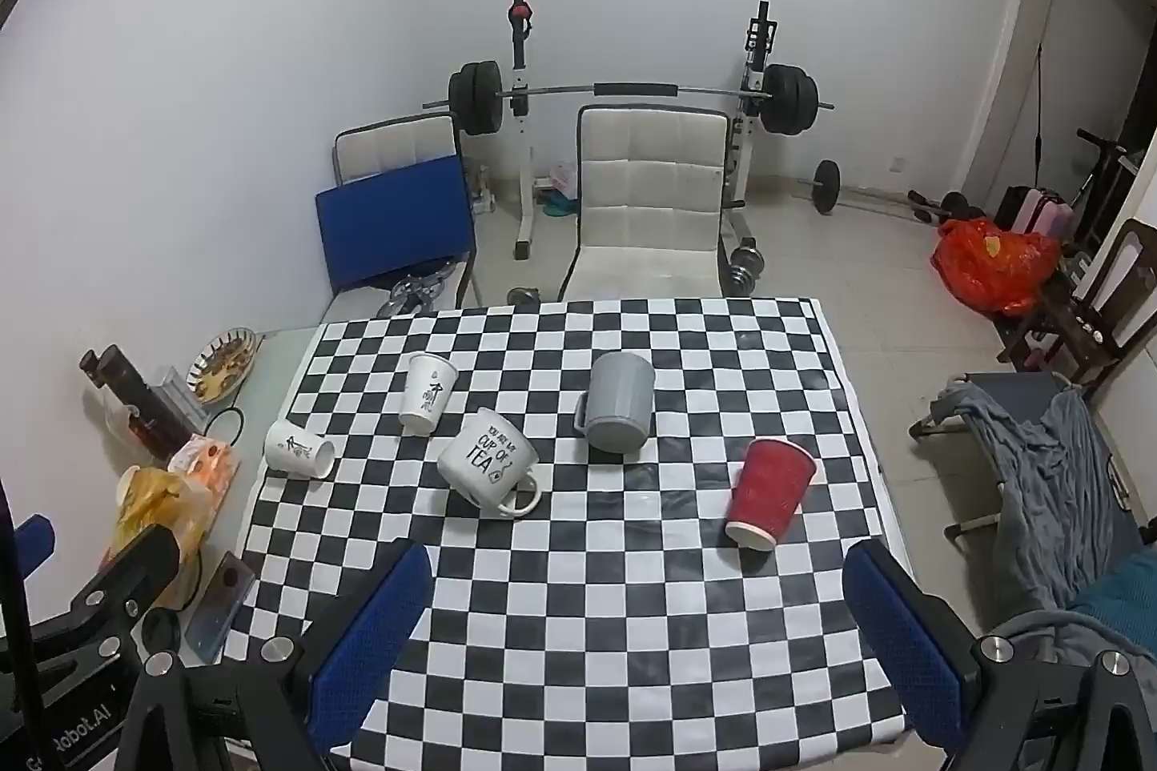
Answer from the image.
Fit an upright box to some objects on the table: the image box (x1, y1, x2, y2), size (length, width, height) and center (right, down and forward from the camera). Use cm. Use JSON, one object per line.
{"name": "white ceramic mug", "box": [438, 408, 543, 518], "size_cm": [9.9, 9.1, 9.4], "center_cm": [-9.8, 10.2, 57.0]}
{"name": "red paper cup", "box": [725, 437, 817, 552], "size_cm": [11.1, 8.0, 8.3], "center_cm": [21.2, 13.3, 52.8]}
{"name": "gray mug", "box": [574, 351, 655, 454], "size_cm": [10.5, 9.8, 7.9], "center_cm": [4.5, 2.7, 63.0]}
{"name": "white ceramic mug", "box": [399, 353, 458, 436], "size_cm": [9.2, 6.4, 6.8], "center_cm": [-20.8, 1.8, 66.4]}

